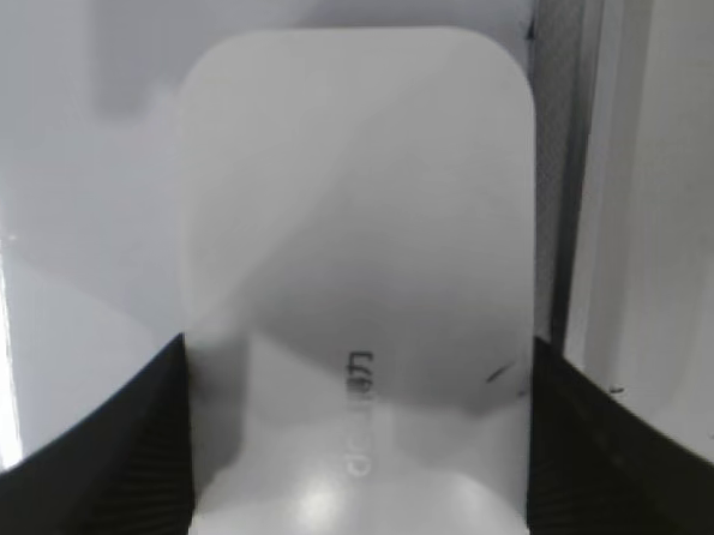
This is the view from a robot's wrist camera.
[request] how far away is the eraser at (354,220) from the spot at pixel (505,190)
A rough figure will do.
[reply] 3 cm
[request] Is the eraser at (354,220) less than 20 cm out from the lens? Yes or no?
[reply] Yes
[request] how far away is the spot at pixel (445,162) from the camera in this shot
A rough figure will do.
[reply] 10 cm
